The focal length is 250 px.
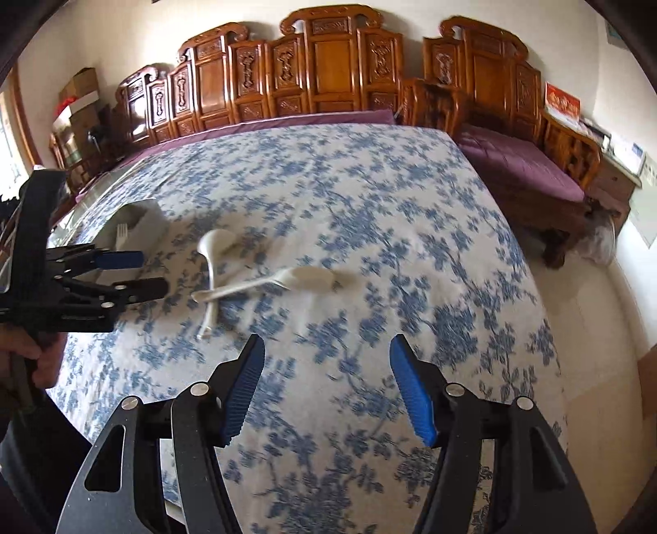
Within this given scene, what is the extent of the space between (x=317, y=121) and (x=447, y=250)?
0.978m

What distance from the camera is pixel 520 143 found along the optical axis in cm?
81.2

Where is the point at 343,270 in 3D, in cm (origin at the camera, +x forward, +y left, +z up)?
(27.2, -1.7, 0.7)

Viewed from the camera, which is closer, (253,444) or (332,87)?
(253,444)

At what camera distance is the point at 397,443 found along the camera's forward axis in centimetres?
15.8

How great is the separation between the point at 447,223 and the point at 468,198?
91 mm

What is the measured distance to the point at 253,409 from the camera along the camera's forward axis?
183 millimetres

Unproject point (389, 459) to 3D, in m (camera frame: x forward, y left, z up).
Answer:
(0.150, -0.047, -0.136)

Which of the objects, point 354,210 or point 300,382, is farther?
point 354,210

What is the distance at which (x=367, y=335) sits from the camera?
220 millimetres

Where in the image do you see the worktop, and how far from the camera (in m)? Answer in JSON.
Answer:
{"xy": [370, 197], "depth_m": 0.357}

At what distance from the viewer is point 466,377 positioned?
18.3cm

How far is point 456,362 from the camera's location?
0.194 m

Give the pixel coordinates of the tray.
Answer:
(136, 218)

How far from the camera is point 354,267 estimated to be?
0.896 ft

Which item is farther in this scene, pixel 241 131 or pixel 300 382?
pixel 241 131

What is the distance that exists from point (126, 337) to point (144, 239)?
15.4 centimetres

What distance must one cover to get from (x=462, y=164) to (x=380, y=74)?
0.911 meters

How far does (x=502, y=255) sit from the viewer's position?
0.875ft
